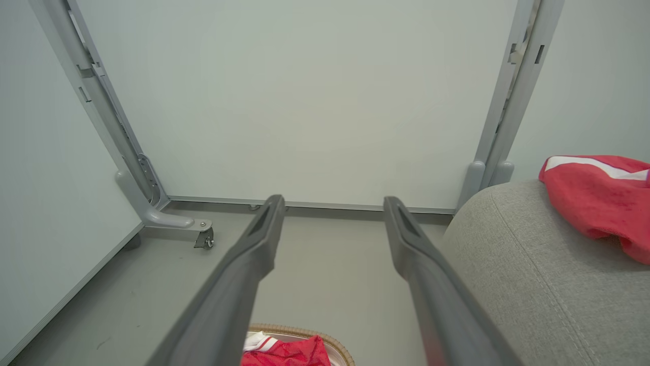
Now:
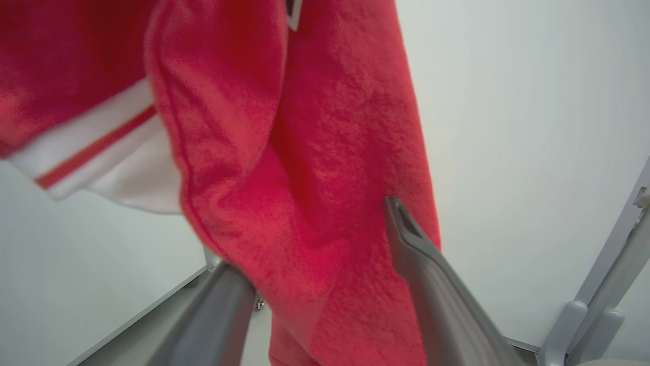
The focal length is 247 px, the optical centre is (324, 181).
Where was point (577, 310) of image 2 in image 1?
[478, 168]
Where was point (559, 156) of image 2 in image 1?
[445, 30]
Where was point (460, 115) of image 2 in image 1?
[352, 2]
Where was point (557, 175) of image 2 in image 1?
[445, 48]
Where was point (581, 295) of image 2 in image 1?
[478, 155]
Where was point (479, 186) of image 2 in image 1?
[382, 75]
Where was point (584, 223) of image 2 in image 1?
[473, 91]
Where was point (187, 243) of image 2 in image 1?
[112, 201]
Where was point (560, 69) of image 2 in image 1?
out of view
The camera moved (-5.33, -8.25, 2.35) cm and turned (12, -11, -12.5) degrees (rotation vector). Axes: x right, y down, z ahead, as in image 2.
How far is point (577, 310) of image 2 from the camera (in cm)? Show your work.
In image 1: (478, 168)
Lens distortion: too large to triangulate
Depth by eye ≈ 45.5 cm
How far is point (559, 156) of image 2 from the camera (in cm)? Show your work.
In image 1: (445, 30)
Lens distortion: too large to triangulate
Depth by eye ≈ 42.2 cm
